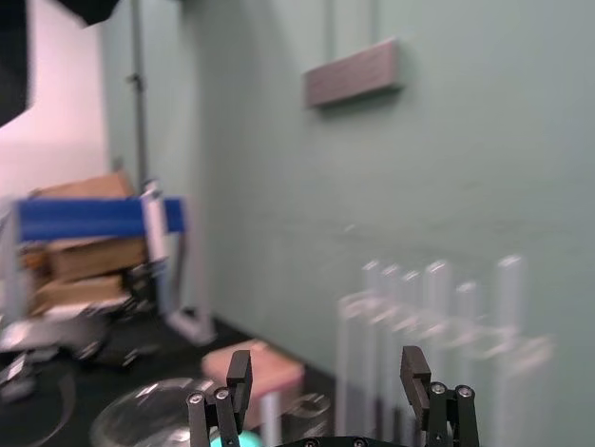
| true distance the point at (557, 204) to the point at (118, 39) | 2.3 m |
| line length the point at (78, 126) to the point at (243, 295) | 1.8 m |
| farther item, the point at (68, 99) vs the point at (557, 204) | the point at (68, 99) |
| sensor-to-point at (243, 295) distance | 1.3 m |
| d(the point at (274, 50), the point at (276, 146)) | 0.3 m |
| measured depth of the point at (276, 146) | 1.1 m |
